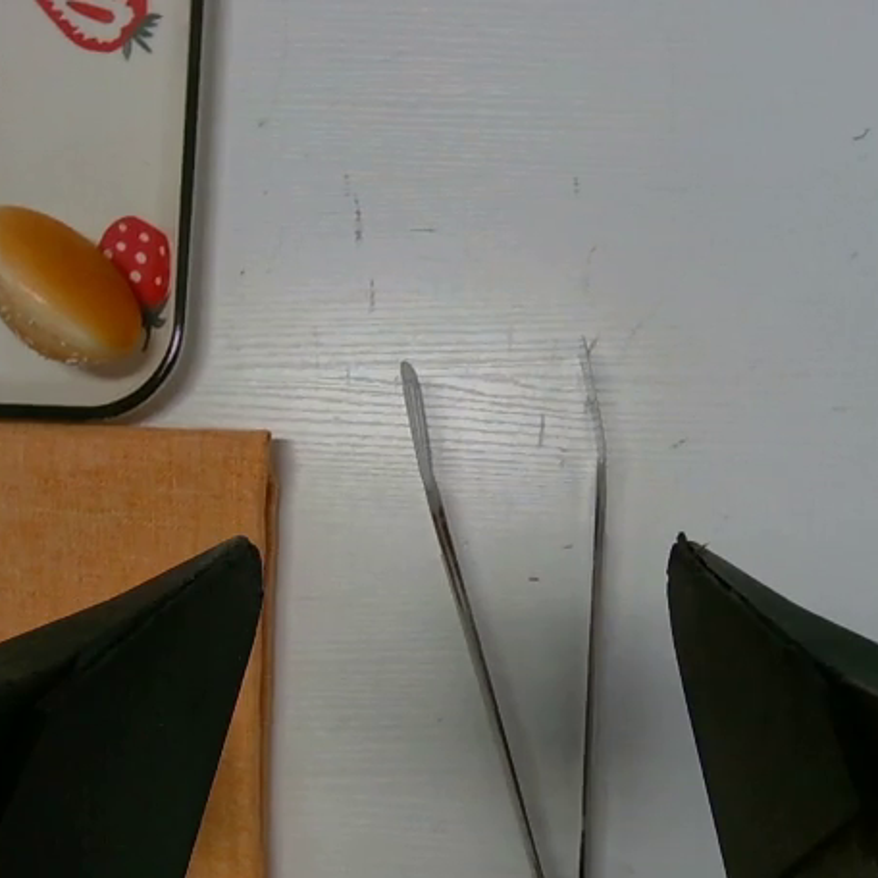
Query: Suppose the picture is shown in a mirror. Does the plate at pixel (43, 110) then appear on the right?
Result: yes
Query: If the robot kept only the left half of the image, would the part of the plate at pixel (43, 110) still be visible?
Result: yes
